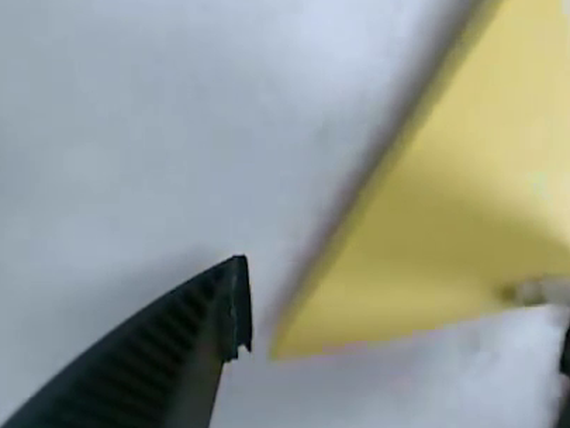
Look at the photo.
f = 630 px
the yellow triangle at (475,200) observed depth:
0.12 meters
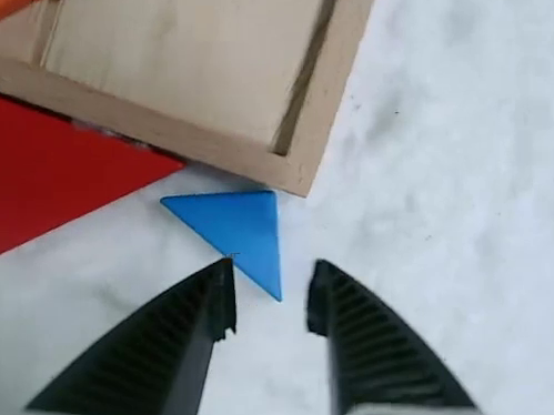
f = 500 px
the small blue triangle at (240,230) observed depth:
0.15 meters
